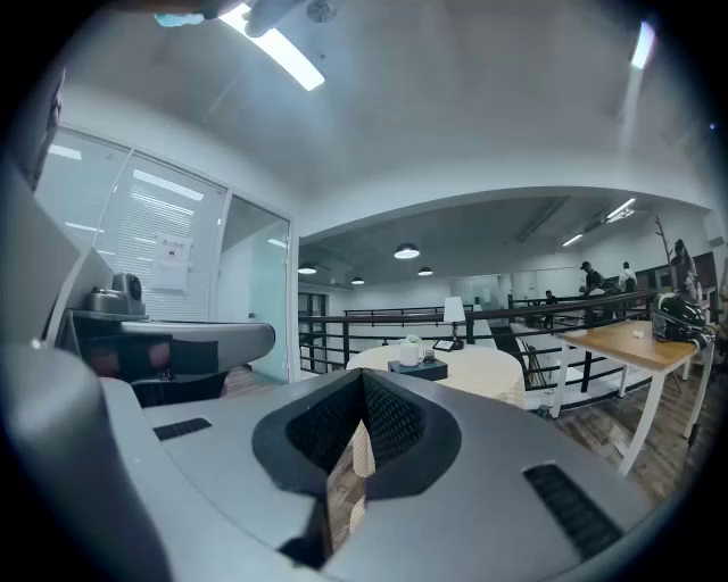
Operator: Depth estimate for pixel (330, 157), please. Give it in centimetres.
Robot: 223.0
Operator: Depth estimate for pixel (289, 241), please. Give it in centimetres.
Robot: 213.7
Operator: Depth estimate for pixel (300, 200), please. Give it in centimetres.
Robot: 230.0
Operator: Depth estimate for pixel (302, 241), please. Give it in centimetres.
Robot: 244.9
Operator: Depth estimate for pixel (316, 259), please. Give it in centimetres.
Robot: 539.3
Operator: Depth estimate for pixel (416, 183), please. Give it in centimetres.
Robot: 166.0
